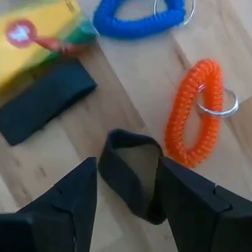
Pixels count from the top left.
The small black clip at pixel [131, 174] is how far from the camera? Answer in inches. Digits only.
5

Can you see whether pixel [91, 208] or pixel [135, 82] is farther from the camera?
pixel [135, 82]

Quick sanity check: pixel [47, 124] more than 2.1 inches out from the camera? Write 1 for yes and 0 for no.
1

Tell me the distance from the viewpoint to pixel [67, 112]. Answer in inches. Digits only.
5

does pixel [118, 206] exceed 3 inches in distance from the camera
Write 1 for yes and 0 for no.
1

